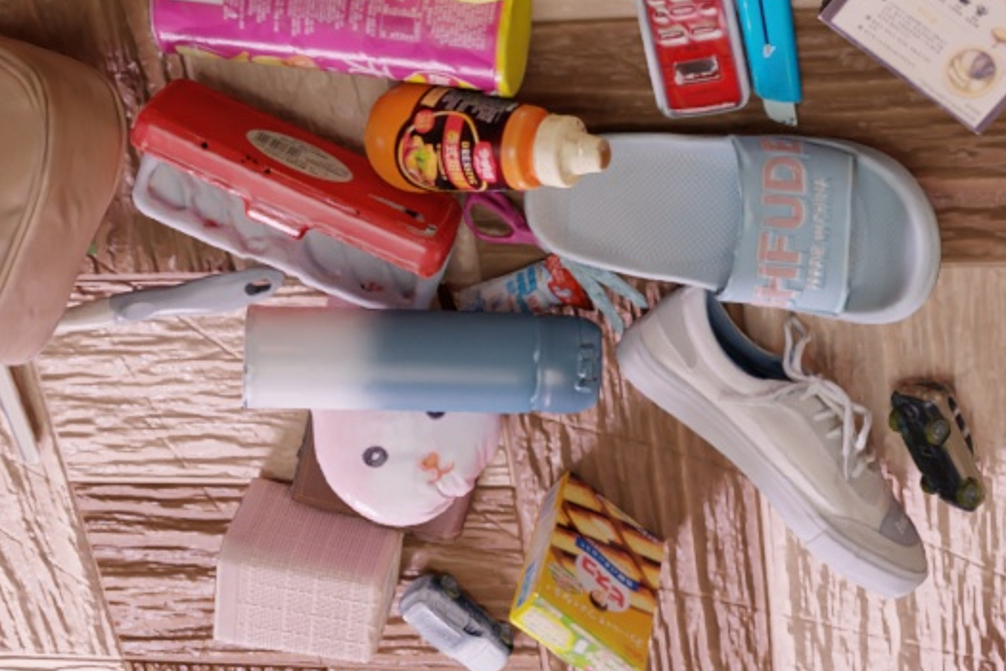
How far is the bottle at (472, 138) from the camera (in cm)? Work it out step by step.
Edges: (363, 136), (610, 150)
Physical span across the line of sight ≈ 14.3 cm
Span in the image = sqrt((610 - 363)^2 + (150 - 136)^2) = 247 px
Focal length ≈ 1760 px
Distance = focal length * physical span / span in the image = 1760 * 14.3 / 247 = 101.9 cm
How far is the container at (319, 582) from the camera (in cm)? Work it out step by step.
Edges: (218, 553), (391, 600)
Physical span across the line of sight ≈ 12.4 cm
Span in the image = sqrt((391 - 218)^2 + (600 - 553)^2) = 179 px
Distance = focal length * physical span / span in the image = 1760 * 12.4 / 179 = 121.9 cm
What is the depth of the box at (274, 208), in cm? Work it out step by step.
Edges: (130, 131), (444, 269)
Physical span across the line of sight ≈ 21.0 cm
Span in the image = sqrt((444 - 130)^2 + (269 - 131)^2) = 343 px
Distance = focal length * physical span / span in the image = 1760 * 21.0 / 343 = 107.8 cm
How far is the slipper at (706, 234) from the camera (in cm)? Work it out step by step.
Edges: (522, 195), (940, 261)
Physical span across the line of sight ≈ 24.3 cm
Span in the image = sqrt((940 - 522)^2 + (261 - 195)^2) = 423 px
Distance = focal length * physical span / span in the image = 1760 * 24.3 / 423 = 101.1 cm
